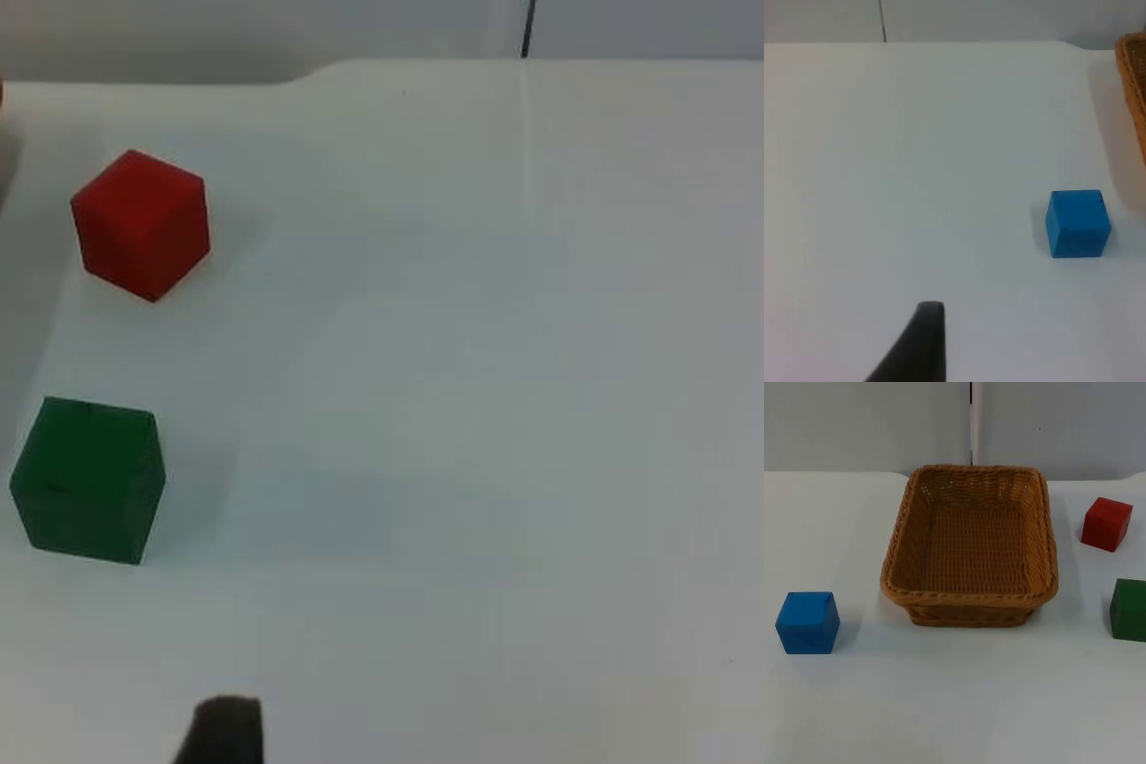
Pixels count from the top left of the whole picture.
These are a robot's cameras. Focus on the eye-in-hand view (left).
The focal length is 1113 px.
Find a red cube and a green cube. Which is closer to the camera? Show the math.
Red cube: at (141, 220), depth ≈ 55.1 cm
Green cube: at (89, 476), depth ≈ 45.4 cm
Compare the depths: 45.4 < 55.1
Answer: green cube
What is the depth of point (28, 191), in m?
0.646
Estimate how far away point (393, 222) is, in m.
0.613
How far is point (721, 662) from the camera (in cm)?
44.2
